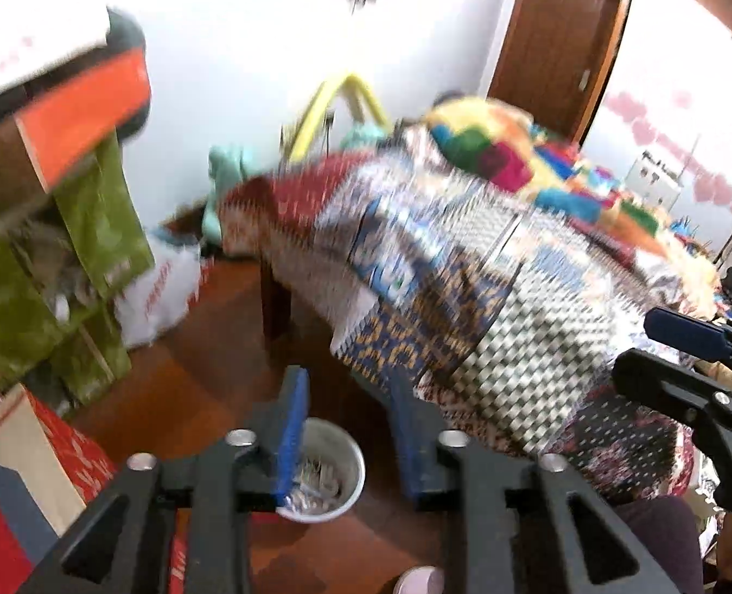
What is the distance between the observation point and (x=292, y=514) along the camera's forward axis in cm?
43.3

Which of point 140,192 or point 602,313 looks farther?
point 140,192

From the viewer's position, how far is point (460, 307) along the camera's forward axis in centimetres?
46.0

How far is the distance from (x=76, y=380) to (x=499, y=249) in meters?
0.93

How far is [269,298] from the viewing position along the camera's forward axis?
0.73 meters

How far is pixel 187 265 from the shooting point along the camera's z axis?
31.24 inches

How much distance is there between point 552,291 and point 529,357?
119mm

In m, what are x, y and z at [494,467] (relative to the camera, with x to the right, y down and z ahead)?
(0.034, 0.045, 0.075)

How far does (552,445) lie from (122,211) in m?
0.76

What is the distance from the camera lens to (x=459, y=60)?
1.93 meters

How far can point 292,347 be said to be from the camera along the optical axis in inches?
33.66

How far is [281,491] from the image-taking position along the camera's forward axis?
7.1cm

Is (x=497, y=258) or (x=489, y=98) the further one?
(x=489, y=98)

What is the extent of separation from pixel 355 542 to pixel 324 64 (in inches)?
61.42

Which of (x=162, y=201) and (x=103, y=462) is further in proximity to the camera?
(x=162, y=201)

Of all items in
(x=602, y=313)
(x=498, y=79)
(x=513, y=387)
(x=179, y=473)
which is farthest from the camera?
(x=498, y=79)

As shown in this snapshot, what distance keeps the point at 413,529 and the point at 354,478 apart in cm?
25.0

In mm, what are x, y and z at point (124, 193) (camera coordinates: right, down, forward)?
(-390, -169, 418)

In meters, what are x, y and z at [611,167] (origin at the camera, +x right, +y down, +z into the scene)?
(1.719, -0.880, 1.715)

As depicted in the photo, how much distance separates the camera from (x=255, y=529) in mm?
538

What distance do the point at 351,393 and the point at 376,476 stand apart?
217 millimetres

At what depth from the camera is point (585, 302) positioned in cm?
47.4

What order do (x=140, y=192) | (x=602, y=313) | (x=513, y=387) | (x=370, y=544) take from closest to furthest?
(x=513, y=387)
(x=602, y=313)
(x=370, y=544)
(x=140, y=192)
